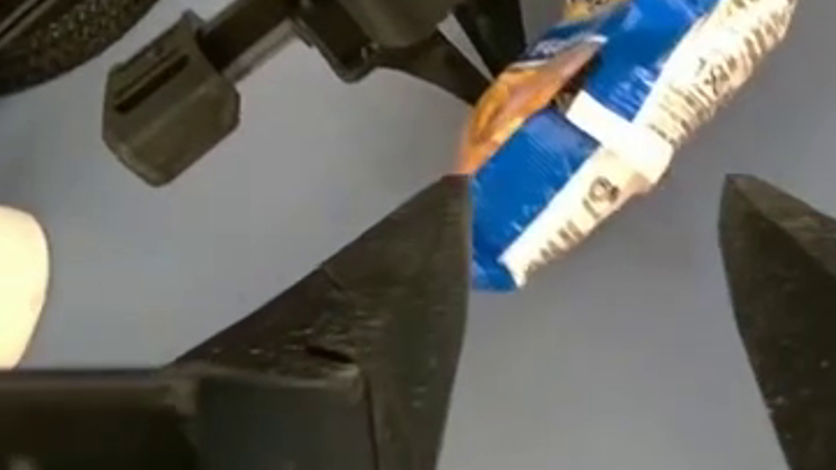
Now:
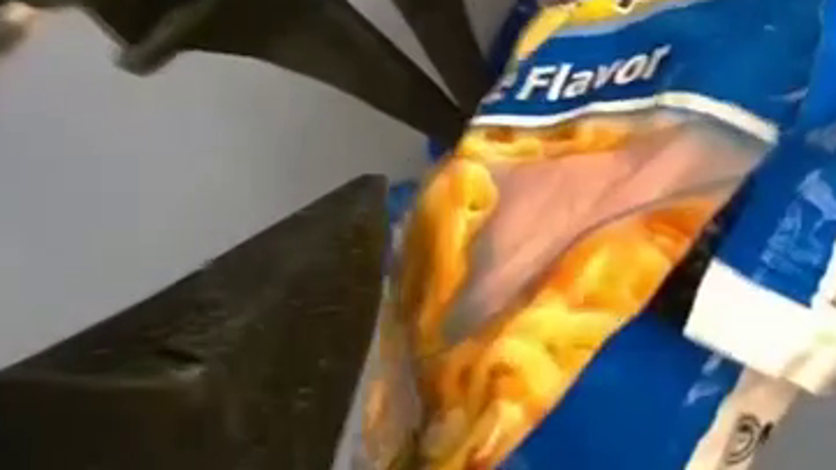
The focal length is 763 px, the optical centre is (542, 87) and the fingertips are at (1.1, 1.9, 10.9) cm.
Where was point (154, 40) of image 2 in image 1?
[363, 65]
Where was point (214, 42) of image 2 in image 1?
[390, 63]
